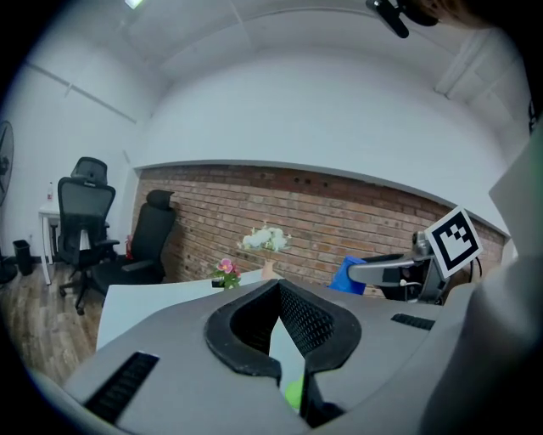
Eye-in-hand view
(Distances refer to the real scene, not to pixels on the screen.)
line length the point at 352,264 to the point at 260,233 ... 413 millimeters
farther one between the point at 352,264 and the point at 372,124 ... the point at 372,124
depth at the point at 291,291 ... 89 millimeters
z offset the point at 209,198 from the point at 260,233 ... 452 millimeters
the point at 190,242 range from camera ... 1015 millimeters
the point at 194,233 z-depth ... 1010 millimeters
